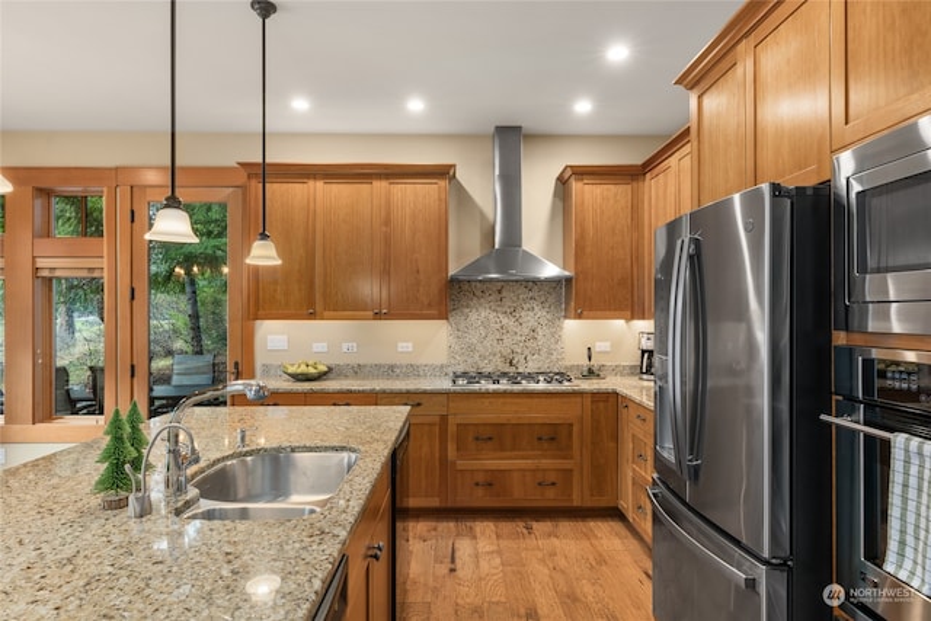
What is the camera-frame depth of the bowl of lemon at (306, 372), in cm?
383.4
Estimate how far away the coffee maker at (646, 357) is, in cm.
396.3
